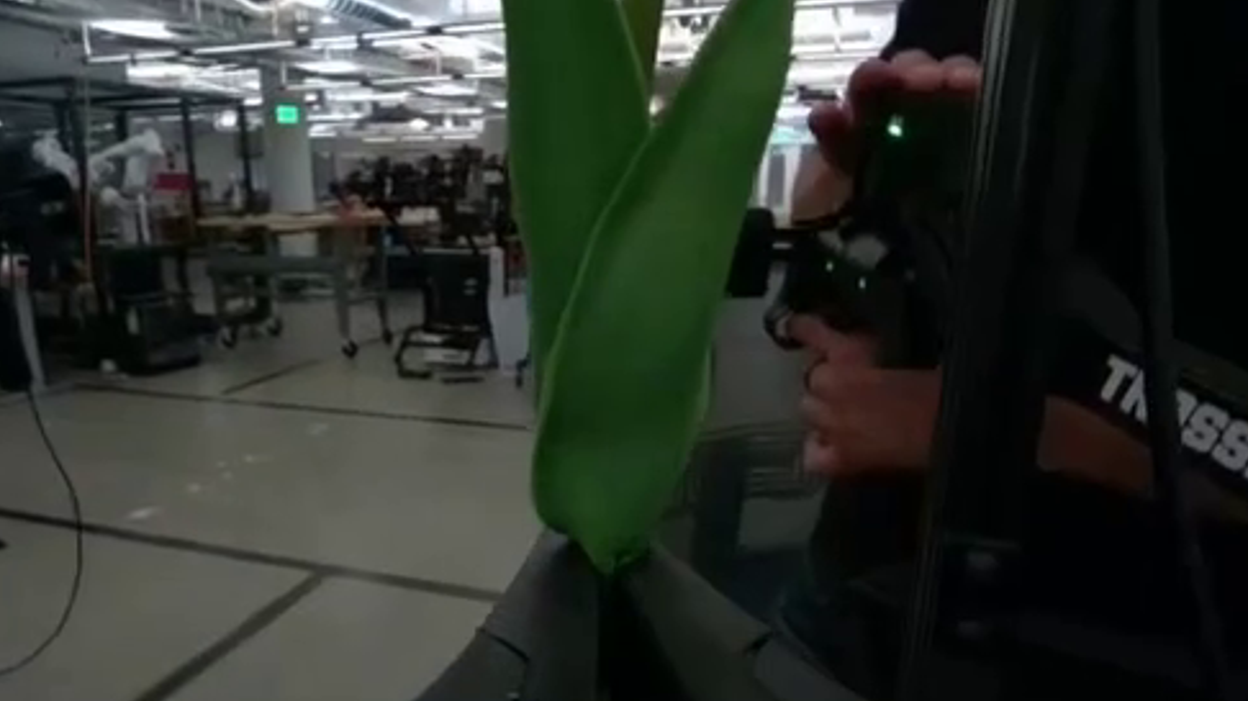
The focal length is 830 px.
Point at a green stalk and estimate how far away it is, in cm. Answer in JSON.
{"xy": [625, 373], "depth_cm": 8.9}
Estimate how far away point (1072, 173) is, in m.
0.205
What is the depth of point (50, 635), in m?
2.376
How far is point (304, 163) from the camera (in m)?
5.454
